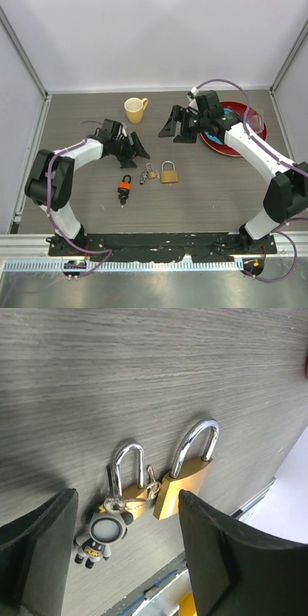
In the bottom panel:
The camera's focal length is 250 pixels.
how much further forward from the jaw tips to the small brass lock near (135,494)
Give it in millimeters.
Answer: 23 mm
